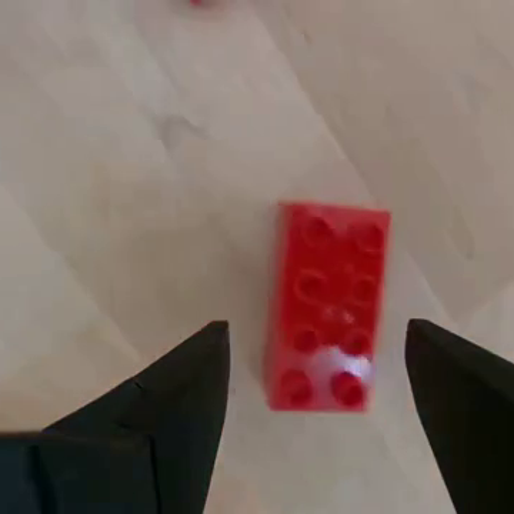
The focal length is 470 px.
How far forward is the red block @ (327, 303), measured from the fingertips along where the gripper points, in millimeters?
11
